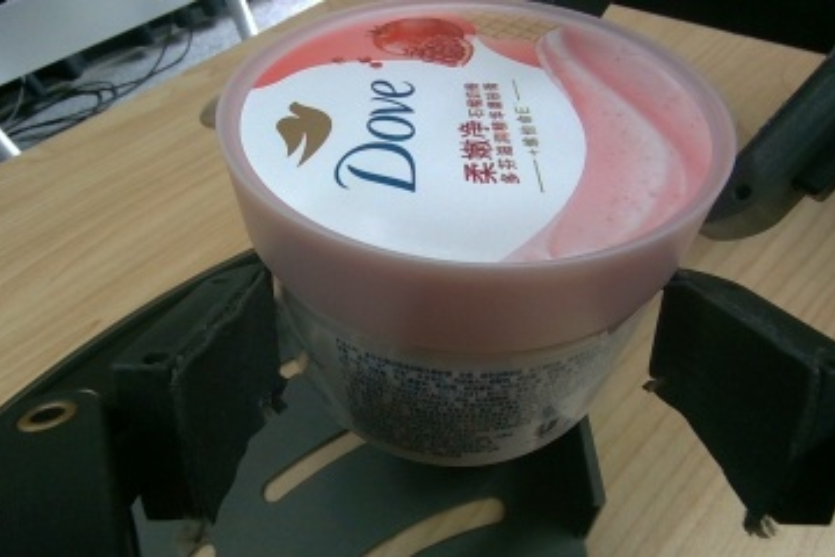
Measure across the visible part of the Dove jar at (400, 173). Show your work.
True size ≈ 7.7 cm
Edges: (238, 73), (634, 318)
Size in the image = √((634 - 238)² + (318 - 73)²) = 466 px
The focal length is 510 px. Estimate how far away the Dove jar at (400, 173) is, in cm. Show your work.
Distance from the camera = focal length · true size / size in the image = 510 · 7.7 / 466 = 8.4 cm
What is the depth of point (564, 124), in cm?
8.2
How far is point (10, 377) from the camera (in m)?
0.219
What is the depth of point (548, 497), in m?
0.160
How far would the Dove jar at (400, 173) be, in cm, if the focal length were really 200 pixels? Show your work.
Distance from the camera = focal length · true size / size in the image = 200 · 7.7 / 466 = 3.3 cm
